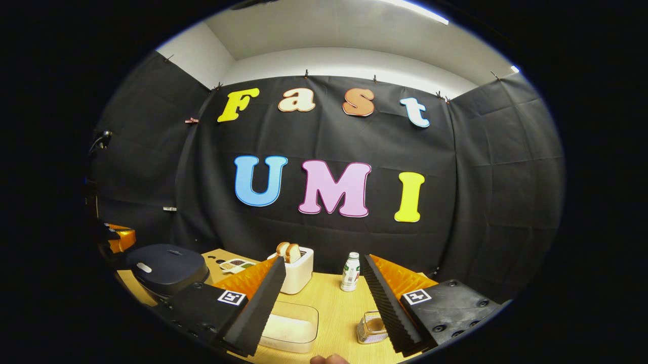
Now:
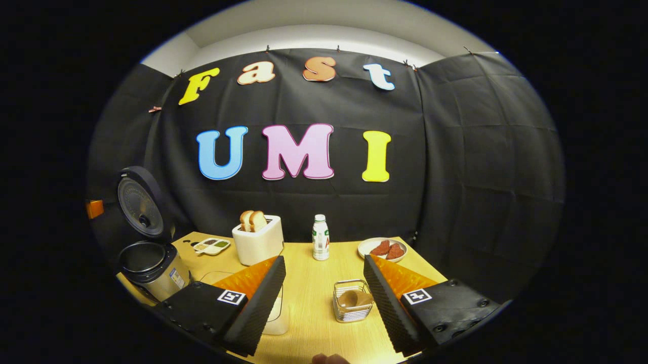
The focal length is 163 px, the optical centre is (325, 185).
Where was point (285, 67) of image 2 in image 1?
[325, 97]
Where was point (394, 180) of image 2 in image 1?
[423, 220]
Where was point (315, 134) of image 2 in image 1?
[354, 173]
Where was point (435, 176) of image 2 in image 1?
[461, 215]
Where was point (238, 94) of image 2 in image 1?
[278, 121]
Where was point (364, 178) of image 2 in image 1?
[396, 218]
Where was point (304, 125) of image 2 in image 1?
[343, 163]
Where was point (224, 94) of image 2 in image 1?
[264, 119]
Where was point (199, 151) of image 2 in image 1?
[236, 174]
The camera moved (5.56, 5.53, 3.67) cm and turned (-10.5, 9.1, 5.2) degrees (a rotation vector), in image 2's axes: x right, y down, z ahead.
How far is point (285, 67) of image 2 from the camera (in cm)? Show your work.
Same point in image 1: (325, 97)
Lens distortion: too large to triangulate
Estimated depth ≈ 72.0 cm
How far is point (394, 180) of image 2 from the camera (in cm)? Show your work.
Same point in image 1: (423, 220)
Lens distortion: too large to triangulate
Estimated depth ≈ 86.0 cm
